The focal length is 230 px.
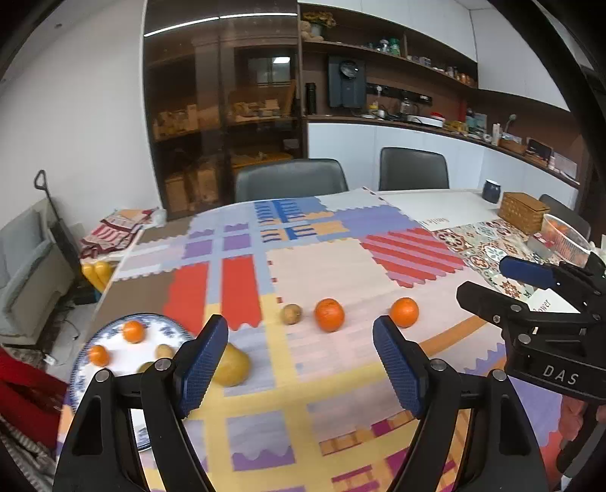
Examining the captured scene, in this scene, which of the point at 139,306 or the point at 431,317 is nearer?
the point at 431,317

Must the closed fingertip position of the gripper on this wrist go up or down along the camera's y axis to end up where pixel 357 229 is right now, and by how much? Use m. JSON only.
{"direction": "up", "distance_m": 0.097}

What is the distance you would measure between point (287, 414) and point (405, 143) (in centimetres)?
142.8

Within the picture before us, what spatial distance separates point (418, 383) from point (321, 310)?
8.33 inches

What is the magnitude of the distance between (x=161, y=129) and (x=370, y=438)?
1.44 meters

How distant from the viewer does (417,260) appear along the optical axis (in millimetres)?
404

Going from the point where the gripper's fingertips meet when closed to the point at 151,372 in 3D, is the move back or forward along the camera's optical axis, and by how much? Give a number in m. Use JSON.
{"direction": "back", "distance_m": 0.066}

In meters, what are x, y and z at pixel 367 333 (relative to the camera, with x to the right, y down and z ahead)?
(0.086, 0.098, 0.278)

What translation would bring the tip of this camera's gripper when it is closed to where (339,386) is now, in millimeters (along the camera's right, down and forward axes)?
(42, 104, 89)

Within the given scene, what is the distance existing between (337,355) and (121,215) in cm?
159.6

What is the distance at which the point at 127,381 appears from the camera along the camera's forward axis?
0.06m

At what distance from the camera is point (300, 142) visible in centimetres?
115.5

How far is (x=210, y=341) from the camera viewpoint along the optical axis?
0.293ft

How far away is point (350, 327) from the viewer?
11.34 inches

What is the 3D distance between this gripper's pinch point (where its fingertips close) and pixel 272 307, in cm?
20.0

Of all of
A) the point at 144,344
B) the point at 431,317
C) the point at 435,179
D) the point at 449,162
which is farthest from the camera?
the point at 449,162

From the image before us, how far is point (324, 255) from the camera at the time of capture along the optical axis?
0.43 metres

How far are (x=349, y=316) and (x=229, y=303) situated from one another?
174 millimetres

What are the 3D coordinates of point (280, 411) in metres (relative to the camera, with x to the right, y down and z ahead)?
(-0.020, 0.156, 0.198)

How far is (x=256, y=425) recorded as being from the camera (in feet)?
0.61

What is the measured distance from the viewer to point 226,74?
0.88 metres

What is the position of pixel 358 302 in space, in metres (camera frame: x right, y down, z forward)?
(0.084, 0.066, 0.325)

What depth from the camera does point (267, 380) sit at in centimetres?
22.9

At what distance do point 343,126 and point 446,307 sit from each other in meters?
1.05

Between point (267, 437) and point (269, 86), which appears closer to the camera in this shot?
point (267, 437)

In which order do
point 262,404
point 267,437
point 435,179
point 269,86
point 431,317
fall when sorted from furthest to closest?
point 269,86, point 435,179, point 431,317, point 262,404, point 267,437

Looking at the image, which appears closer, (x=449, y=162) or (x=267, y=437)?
(x=267, y=437)
